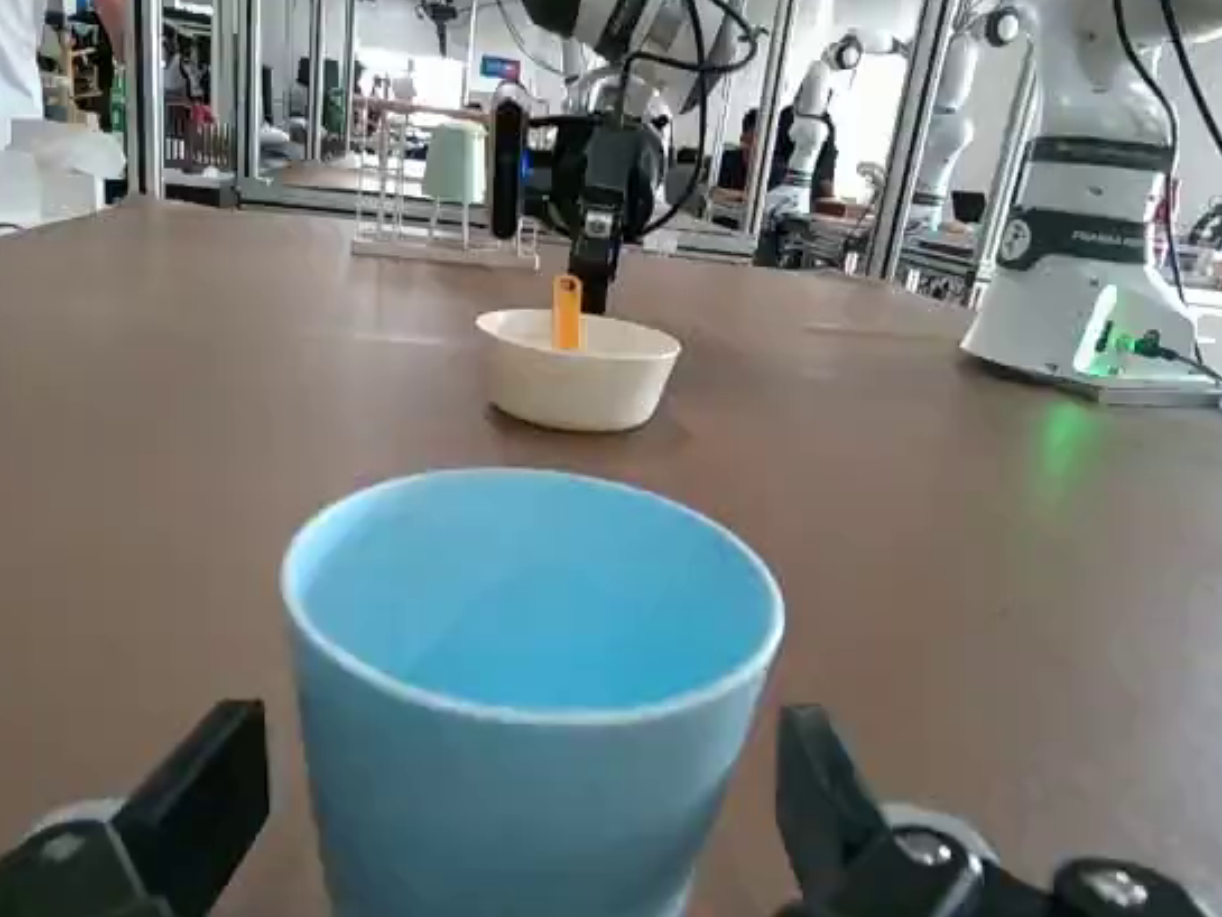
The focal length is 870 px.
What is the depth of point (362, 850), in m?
0.122
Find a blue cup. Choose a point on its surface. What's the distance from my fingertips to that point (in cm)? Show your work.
Where the fingertips would meet: pixel (527, 714), depth ≈ 15.6 cm
Blue cup: pixel (537, 649), depth ≈ 17.5 cm
Forward = object depth - fingertip depth = 17.5 - 15.6 = 1.9 cm
Right of the fingertips ≈ 0.1 cm
Down from the fingertips ≈ -0.7 cm
Total distance = √(forward² + right² + down²) = √(1.9² + 0.1² + (-0.7)²) = 2.0 cm
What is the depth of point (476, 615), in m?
0.172
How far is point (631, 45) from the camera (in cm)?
63.0
